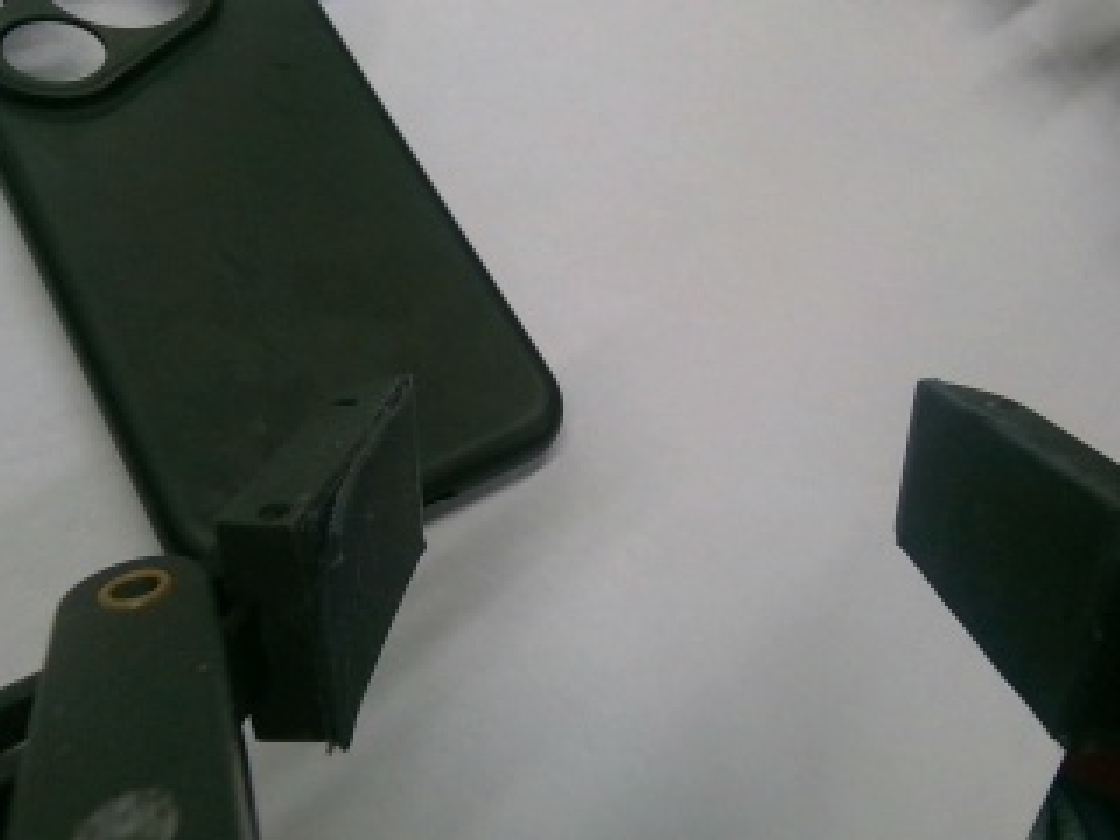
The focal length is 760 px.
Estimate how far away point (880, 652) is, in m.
0.168
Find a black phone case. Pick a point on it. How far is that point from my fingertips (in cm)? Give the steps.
Where the fingertips would meet: pixel (652, 433), depth ≈ 11.2 cm
Black phone case: pixel (267, 278), depth ≈ 14.6 cm
Ahead = object depth - fingertip depth = 14.6 - 11.2 = 3.4 cm
Right of the fingertips ≈ -7.1 cm
Down from the fingertips ≈ -2.9 cm
Total distance = √(ahead² + right² + down²) = √(3.4² + (-7.1)² + (-2.9)²) = 8.4 cm
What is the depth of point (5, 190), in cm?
14.1
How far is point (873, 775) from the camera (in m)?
0.156
